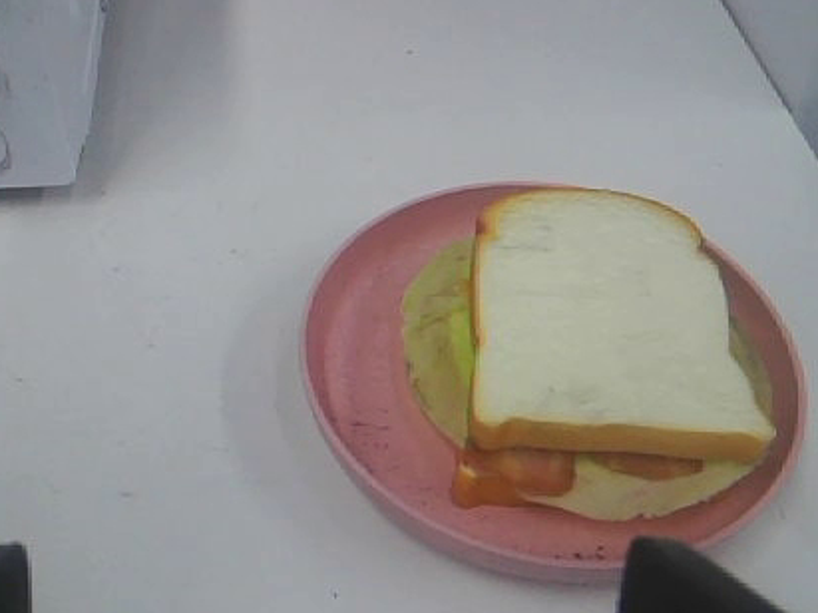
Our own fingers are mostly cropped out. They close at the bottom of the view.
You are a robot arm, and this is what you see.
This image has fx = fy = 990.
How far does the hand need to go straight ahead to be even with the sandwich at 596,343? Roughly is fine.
Around 264 millimetres to go.
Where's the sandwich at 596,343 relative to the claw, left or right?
Should be right.
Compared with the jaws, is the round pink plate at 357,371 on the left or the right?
Right!
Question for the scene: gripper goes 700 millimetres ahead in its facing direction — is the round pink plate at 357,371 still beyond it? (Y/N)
N
